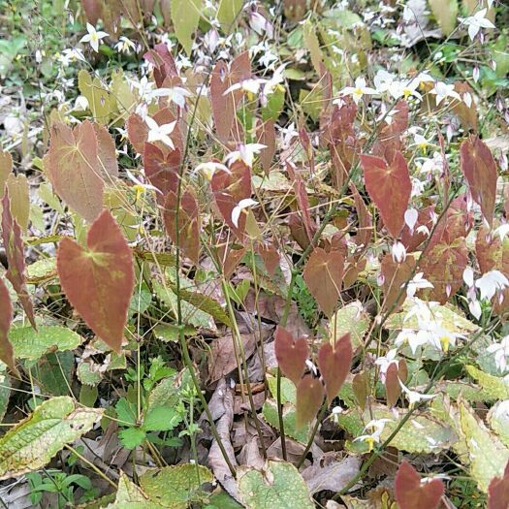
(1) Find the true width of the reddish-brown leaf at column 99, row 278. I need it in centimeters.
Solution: 3.6
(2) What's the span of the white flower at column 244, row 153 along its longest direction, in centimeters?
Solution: 2.5
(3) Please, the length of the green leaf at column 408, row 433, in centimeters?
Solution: 7.8
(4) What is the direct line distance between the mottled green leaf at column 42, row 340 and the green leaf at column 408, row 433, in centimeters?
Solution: 26.8
